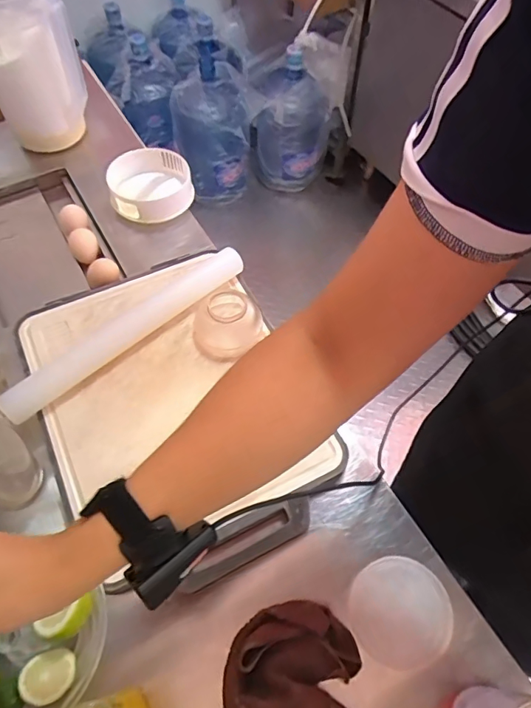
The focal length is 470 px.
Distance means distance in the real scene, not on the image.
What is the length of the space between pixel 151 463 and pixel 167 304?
0.335 meters

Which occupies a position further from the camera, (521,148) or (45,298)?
(45,298)

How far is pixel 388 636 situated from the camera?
0.457 meters

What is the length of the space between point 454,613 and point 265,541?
20.3 centimetres

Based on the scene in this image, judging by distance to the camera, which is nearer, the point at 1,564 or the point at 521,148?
the point at 521,148

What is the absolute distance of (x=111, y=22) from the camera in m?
1.840

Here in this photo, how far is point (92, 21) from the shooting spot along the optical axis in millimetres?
1748

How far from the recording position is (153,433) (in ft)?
1.754

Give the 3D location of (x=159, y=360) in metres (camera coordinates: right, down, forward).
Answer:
(-0.135, 0.008, 0.598)

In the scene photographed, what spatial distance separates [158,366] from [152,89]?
59.22 inches

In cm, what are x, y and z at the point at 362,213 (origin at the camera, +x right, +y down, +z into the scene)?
(39.8, -57.4, 194.9)

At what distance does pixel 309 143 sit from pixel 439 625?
5.562ft

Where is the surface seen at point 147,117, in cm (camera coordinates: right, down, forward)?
(-43.1, -86.2, 175.9)

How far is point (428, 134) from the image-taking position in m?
0.237

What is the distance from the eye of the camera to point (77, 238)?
745 millimetres

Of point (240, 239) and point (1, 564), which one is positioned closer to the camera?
point (1, 564)

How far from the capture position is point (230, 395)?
32.2 cm

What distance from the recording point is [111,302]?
2.110 feet

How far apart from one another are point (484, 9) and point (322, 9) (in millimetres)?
1655

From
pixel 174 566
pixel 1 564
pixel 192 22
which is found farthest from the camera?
pixel 192 22

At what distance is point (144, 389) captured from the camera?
576mm

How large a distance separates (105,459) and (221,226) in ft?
5.013

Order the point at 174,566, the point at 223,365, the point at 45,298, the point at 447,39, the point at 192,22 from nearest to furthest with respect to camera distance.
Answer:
the point at 174,566, the point at 223,365, the point at 45,298, the point at 447,39, the point at 192,22
